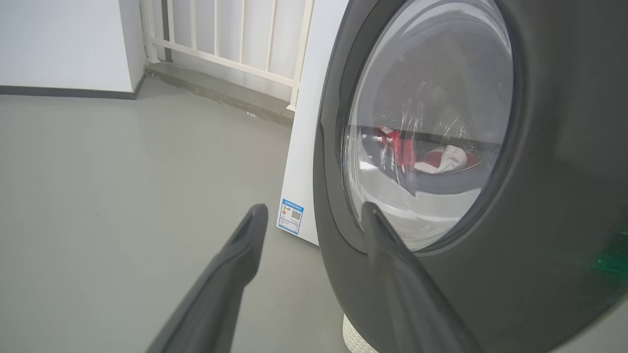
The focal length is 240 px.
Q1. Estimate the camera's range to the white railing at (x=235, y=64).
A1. Around 1286 mm

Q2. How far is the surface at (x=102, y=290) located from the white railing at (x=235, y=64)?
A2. Around 1199 mm

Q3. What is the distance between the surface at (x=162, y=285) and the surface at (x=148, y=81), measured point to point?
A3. Around 1318 mm

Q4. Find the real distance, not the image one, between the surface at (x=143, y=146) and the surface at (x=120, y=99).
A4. Around 453 mm

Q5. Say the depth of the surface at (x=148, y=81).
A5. Around 1340 mm

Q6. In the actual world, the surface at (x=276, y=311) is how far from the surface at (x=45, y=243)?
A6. Around 532 mm

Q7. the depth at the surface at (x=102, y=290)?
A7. Around 465 mm

